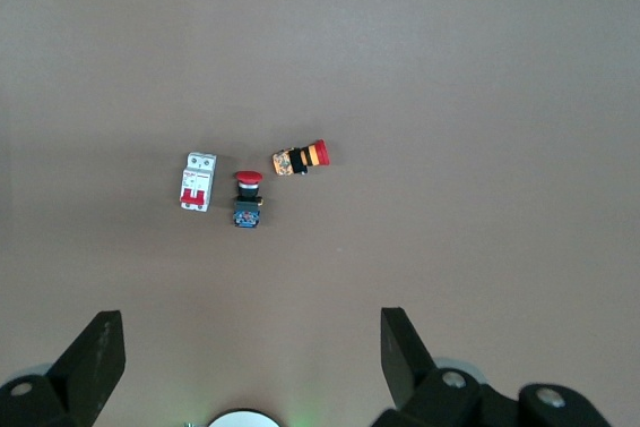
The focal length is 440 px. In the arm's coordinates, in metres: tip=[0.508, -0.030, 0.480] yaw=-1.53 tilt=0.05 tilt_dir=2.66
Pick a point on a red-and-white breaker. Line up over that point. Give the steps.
Red-and-white breaker: at (199, 182)
Going straight down, the gripper lands at: (278, 145)
Error right in the image ≈ -0.105 m
Error up in the image ≈ -0.041 m
Image right, in the arm's axes = (cos(yaw), sin(yaw)) = (cos(-1.53), sin(-1.53)) = (0.041, -0.999)
Image up, in the arm's axes = (-sin(yaw), cos(yaw)) = (0.999, 0.041)
Move = error right · image right + error up · image up = -0.105 · (0.041, -0.999) + (-0.041) · (0.999, 0.041) = (-0.045, 0.103) m
New position = tip + move = (0.508, -0.030) + (-0.045, 0.103) = (0.463, 0.073) m
Length of the move = √((-0.045)² + 0.103²) = 0.112 m
Lined up already (within 0.02 m)? 0.112 ≥ 0.02, so no
